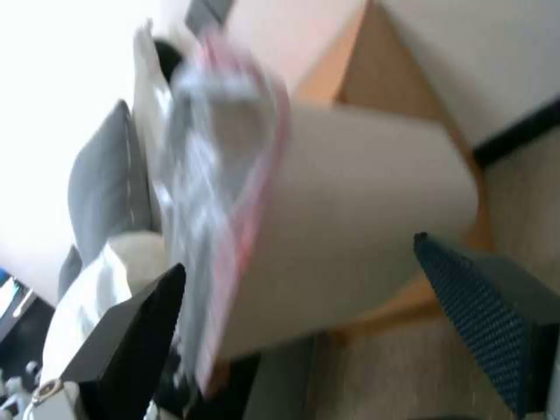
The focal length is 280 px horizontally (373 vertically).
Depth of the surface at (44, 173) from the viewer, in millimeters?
about 1669 mm

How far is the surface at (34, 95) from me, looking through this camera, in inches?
about 49.4 in

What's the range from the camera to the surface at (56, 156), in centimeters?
about 149.7 cm

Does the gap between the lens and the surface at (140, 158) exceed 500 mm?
yep

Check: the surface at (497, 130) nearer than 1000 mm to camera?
yep

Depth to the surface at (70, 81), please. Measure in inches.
about 43.4 in

